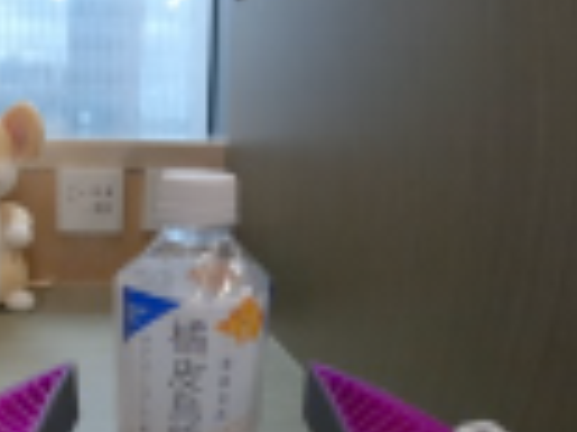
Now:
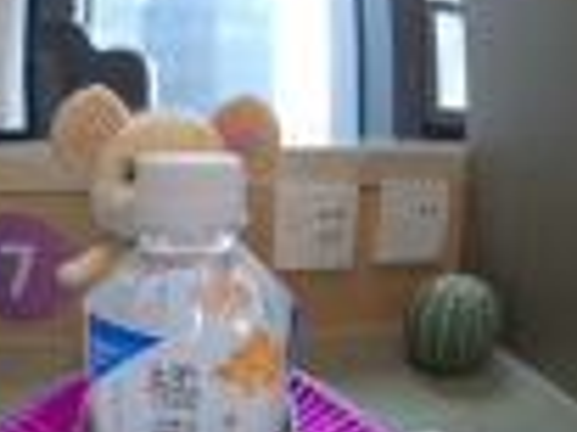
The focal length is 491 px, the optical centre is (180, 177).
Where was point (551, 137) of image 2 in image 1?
[265, 133]
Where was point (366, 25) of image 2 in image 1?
[220, 33]
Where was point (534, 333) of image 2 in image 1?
hidden
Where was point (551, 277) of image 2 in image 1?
[267, 246]
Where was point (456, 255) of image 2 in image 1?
hidden
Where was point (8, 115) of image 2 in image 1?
out of view
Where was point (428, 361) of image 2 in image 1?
hidden
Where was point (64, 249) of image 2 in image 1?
out of view
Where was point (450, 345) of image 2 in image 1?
hidden
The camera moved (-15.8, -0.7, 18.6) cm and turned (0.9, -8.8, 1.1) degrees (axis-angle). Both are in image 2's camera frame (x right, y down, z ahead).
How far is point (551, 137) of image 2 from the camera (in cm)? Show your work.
Same point in image 1: (265, 133)
Lens distortion: too large to triangulate
Estimated depth: about 34.9 cm
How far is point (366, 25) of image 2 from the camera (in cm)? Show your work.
Same point in image 1: (220, 33)
Lens distortion: too large to triangulate
Estimated depth: about 112.0 cm
